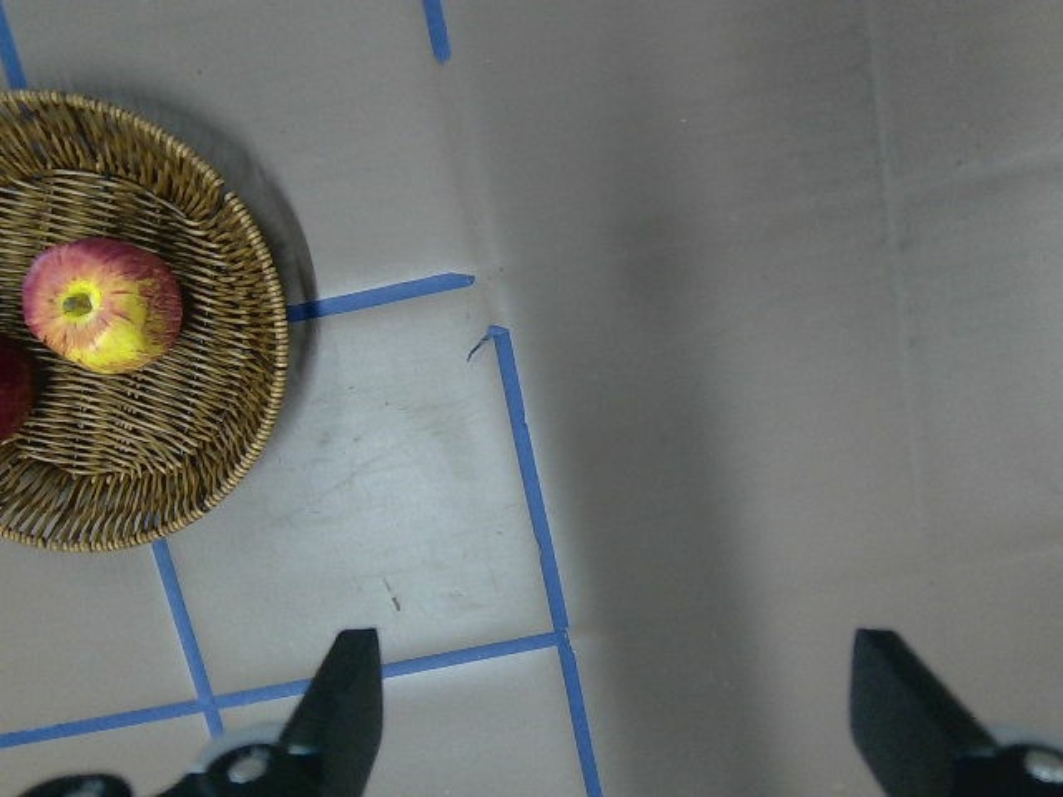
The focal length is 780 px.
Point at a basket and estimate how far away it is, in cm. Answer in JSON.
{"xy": [123, 457], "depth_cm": 46.9}
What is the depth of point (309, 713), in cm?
11.1
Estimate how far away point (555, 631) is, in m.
0.506
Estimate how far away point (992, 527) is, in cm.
49.8
